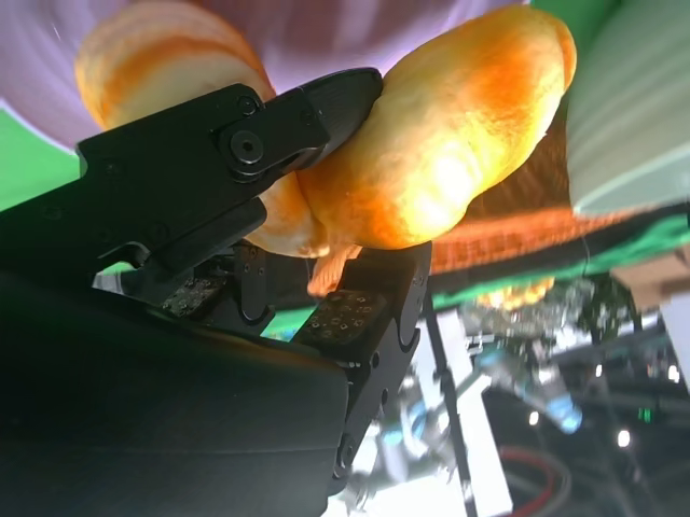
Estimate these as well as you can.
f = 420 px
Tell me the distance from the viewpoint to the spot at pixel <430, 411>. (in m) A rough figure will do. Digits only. 1.74
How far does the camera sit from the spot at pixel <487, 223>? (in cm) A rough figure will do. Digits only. 26
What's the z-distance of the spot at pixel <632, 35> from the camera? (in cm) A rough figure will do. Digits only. 17
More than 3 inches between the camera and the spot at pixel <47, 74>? yes
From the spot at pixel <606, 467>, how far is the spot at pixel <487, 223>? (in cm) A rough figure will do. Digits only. 605
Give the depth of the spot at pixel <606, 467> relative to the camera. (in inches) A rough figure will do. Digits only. 193
